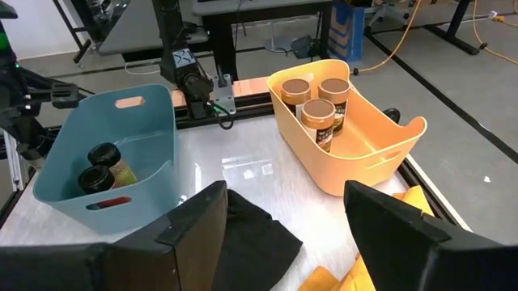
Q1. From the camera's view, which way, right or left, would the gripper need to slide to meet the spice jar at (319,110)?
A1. right

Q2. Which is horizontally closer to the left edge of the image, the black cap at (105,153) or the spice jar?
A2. the black cap

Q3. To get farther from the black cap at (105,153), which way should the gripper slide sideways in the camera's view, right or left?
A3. right

